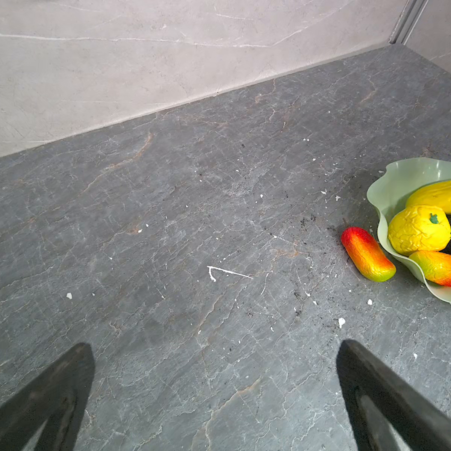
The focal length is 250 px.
Which of these is nearer to the robot's fingertips: the mango at pixel x=360, y=245 or the long yellow fruit at pixel x=435, y=194?

The mango

Quick one: is the bumpy yellow citrus at pixel x=420, y=230 leftward of the tool tip? (Y/N)

N

